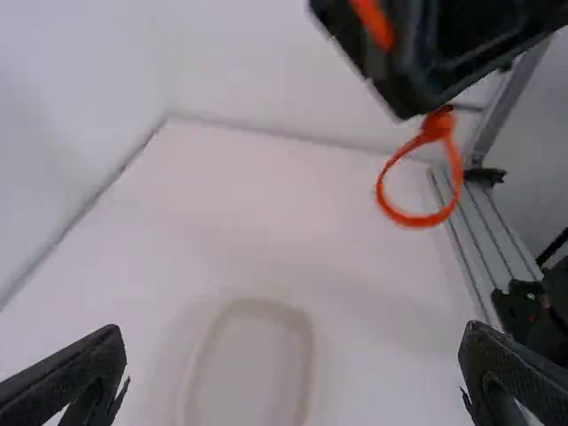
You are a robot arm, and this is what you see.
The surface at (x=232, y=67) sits 81.8cm from the camera.
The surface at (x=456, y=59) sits 9.4cm from the camera.
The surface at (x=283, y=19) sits 73.9cm from the camera.
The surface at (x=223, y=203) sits 66.3cm from the camera.
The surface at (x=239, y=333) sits 45.7cm from the camera.
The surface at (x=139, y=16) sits 69.4cm from the camera.
